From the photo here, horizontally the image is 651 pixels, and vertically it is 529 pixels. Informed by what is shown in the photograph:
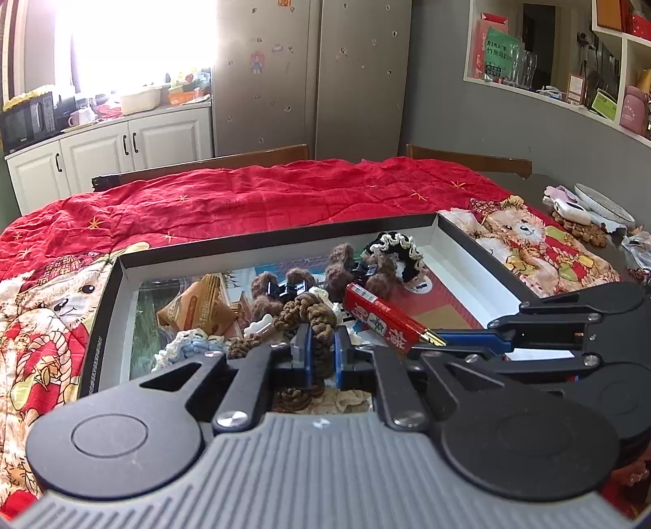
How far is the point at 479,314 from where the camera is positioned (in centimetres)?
23.2

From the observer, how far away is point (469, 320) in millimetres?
227

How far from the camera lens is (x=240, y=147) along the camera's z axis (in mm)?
1224

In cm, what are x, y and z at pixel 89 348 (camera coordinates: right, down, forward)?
(-14.3, 5.5, 14.0)

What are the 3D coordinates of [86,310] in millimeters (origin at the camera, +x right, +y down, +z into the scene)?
(-214, 47, 210)

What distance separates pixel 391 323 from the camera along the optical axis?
0.192 metres

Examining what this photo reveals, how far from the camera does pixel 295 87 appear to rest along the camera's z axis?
1.157 metres

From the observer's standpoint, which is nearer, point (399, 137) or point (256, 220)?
point (256, 220)

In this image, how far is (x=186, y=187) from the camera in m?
0.410

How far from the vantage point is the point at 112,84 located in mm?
1380

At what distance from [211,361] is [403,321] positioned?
0.430 ft

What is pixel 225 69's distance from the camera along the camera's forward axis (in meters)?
1.010

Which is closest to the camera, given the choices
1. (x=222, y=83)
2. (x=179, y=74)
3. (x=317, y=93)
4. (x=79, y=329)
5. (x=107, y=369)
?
(x=107, y=369)

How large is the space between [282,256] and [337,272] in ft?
0.219

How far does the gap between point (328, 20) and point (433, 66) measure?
54.0 cm

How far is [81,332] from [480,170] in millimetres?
934

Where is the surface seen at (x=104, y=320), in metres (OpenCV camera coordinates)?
(-0.153, 0.043, 0.169)

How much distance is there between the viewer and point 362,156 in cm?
143.5

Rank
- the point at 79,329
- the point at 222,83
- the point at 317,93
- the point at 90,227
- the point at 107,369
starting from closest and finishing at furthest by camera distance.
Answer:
the point at 107,369
the point at 79,329
the point at 90,227
the point at 222,83
the point at 317,93

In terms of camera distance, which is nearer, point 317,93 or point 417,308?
point 417,308

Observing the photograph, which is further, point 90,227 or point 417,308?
point 90,227

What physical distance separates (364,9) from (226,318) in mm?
1457

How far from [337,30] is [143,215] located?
1.218 meters
